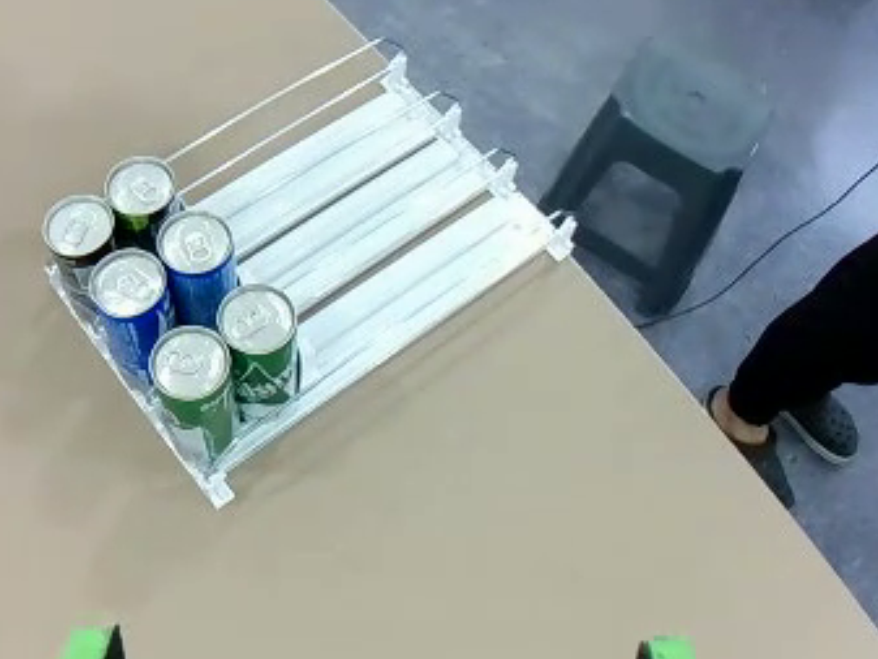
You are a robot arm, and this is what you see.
Input: If this photo were placed immediately to the right of another photo, would the blue can seen at (196,246) be closer to the join than to this photo's outer edge?
Output: yes
Input: If this photo were flipped top-to-bottom, on which side of centre would the green can seen at (254,316) be: right or left?
Output: left
